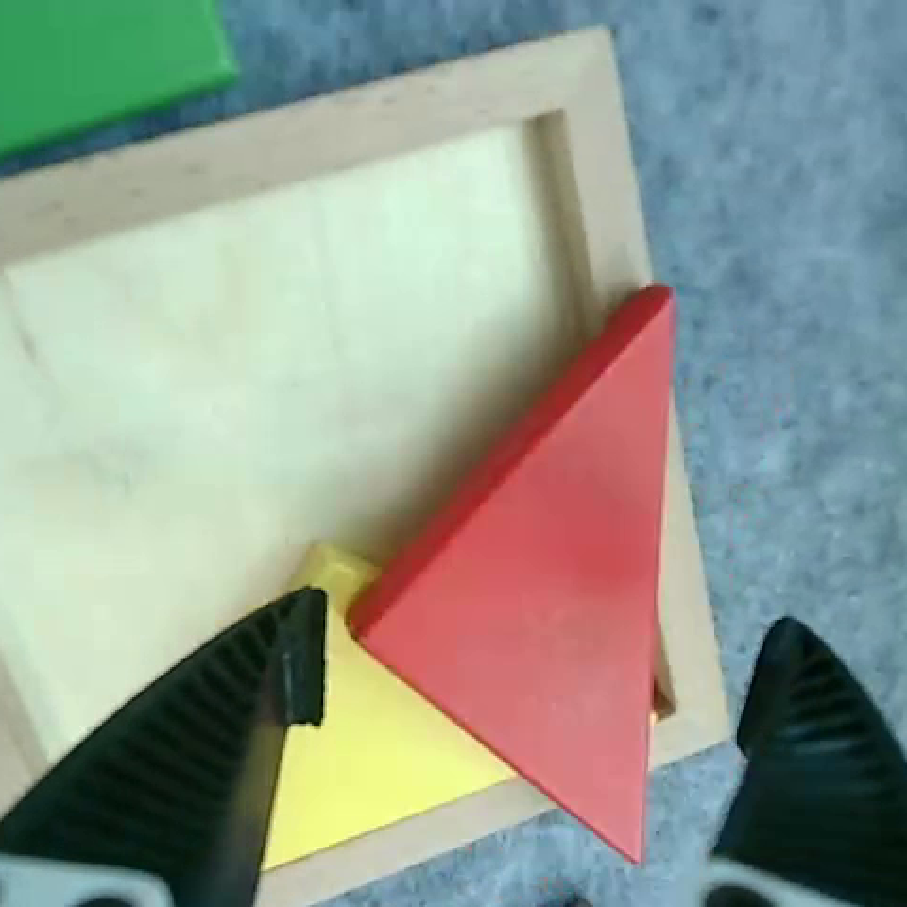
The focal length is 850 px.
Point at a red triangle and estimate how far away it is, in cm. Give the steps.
Location: (537, 586)
Edge pixels: (390, 562), (658, 575)
Apparent size = √((658 - 390)² + (575 - 562)²) = 268 px
True size ≈ 4.1 cm
Distance from the camera = focal length × true size / apparent size = 850 × 4.1 / 268 = 13.0 cm
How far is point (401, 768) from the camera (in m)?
0.138
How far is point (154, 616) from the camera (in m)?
0.130
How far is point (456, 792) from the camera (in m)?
0.142
